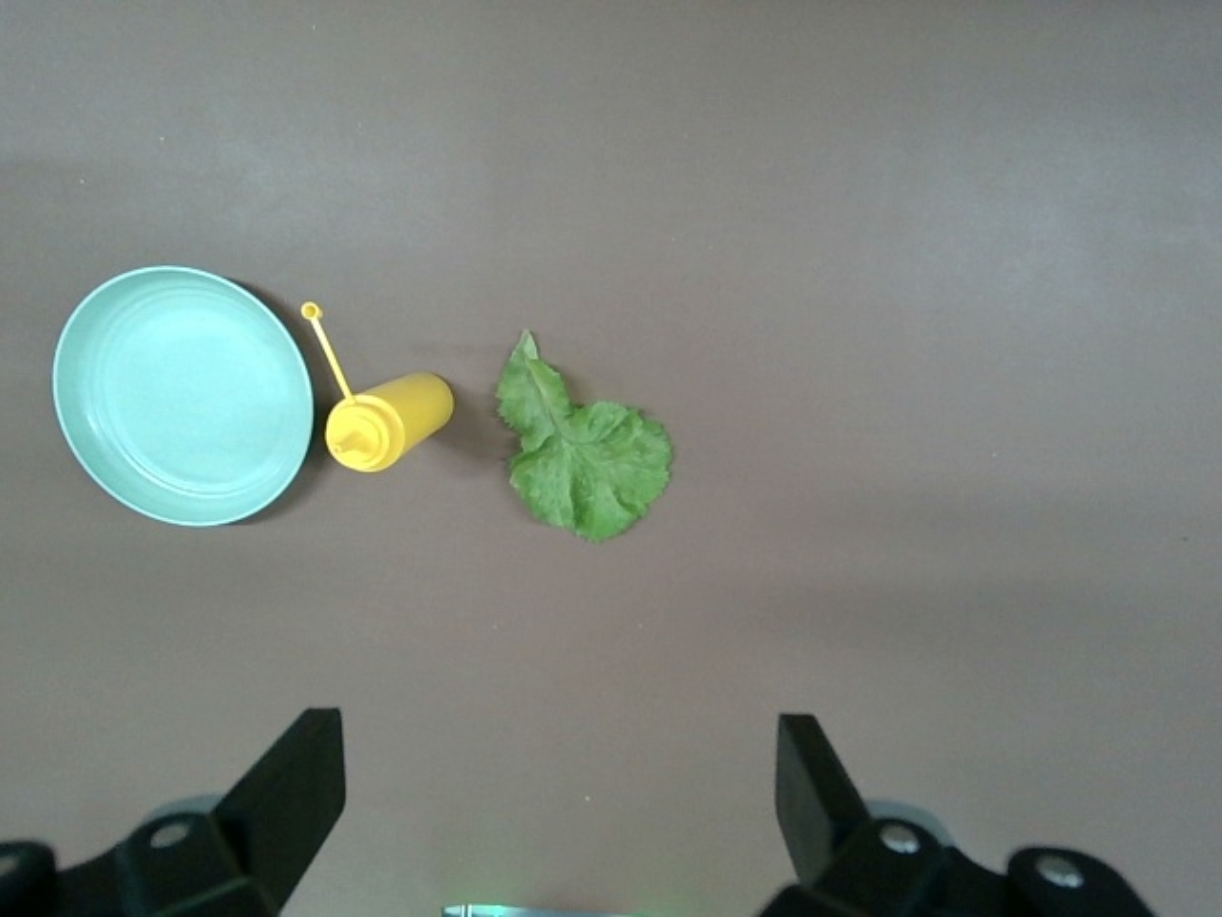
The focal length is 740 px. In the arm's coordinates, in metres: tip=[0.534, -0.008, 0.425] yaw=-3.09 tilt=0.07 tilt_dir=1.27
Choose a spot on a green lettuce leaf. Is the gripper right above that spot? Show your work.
Green lettuce leaf: at (592, 467)
Going straight down, the gripper lands at: (609, 443)
Gap right in the picture ≈ -0.013 m
Gap up in the picture ≈ -0.018 m
Picture right, in the arm's axes = (cos(yaw), sin(yaw)) = (cos(-3.09), sin(-3.09)) = (-0.999, -0.052)
Picture up, in the arm's axes = (-sin(yaw), cos(yaw)) = (0.052, -0.999)
Move = gap right × picture right + gap up × picture up = -0.013 × (-0.999, -0.052) + (-0.018) × (0.052, -0.999) = (0.012, 0.019) m
New position = tip + move = (0.534, -0.008) + (0.012, 0.019) = (0.546, 0.011) m
Length of the move = √(0.012² + 0.019²) = 0.022 m
Lined up (within 0.02 m)? 0.022 ≥ 0.02, so no
